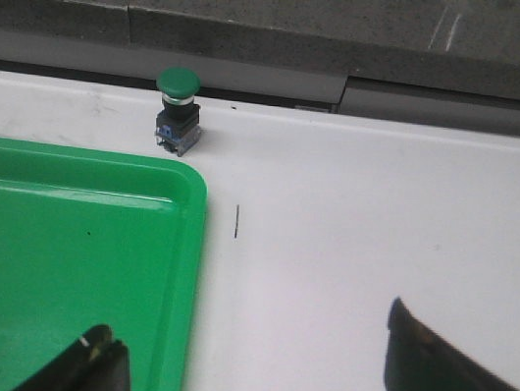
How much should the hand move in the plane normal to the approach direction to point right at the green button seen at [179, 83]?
left: 0.063 m / up: 0.038 m

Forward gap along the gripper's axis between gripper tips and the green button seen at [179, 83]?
0.344 m

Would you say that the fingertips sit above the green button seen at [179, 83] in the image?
no

